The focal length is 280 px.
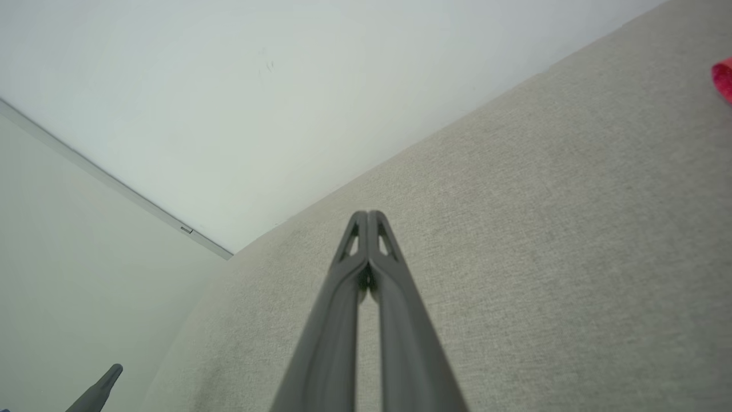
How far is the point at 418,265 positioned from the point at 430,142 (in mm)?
237

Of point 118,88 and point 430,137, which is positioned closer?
point 430,137

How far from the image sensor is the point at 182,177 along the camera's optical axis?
0.826 metres

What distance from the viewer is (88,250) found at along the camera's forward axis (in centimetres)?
76.1

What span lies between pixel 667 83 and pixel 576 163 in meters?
0.109

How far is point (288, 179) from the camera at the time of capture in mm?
778

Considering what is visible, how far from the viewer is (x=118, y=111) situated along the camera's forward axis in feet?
2.305

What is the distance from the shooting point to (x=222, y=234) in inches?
38.75

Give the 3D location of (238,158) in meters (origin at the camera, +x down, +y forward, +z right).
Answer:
(-0.121, 0.754, -0.343)

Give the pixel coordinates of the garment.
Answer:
(724,78)

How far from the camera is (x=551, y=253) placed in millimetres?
199

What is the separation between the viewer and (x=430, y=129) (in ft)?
2.047

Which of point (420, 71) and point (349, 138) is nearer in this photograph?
point (420, 71)

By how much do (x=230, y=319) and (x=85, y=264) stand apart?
63.4cm

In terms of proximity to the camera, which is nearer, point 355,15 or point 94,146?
point 355,15

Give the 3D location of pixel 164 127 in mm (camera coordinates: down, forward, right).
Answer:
(-198, 719, -524)

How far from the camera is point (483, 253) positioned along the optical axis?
9.16 inches

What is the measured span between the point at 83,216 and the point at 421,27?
101.2cm
